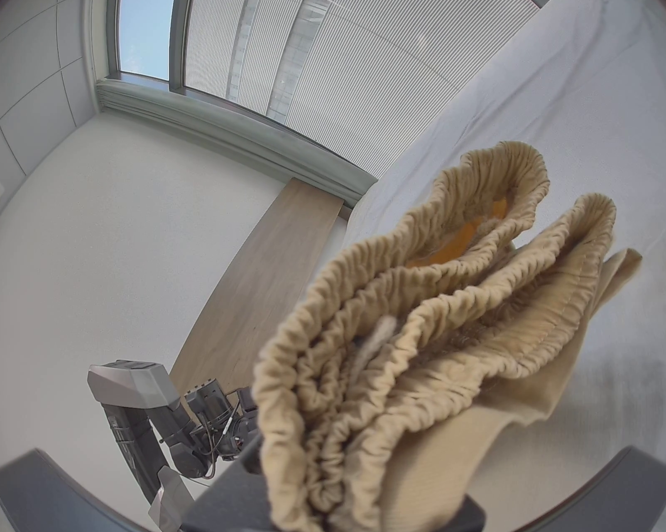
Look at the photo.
distance camera pixel 174,154 Answer: 46.9 in
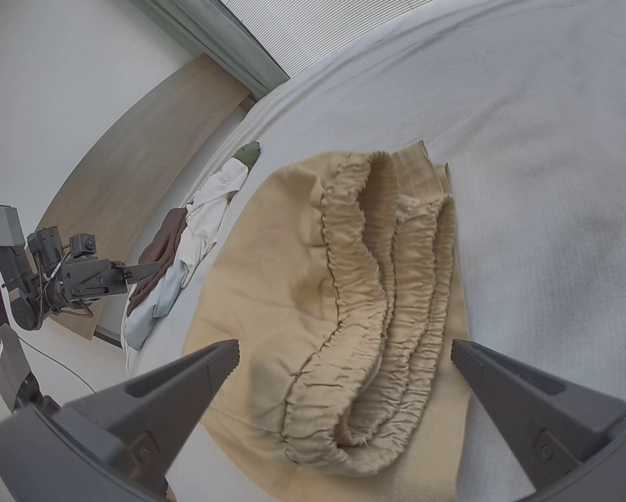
distance camera pixel 466,388 Answer: 3.2 in
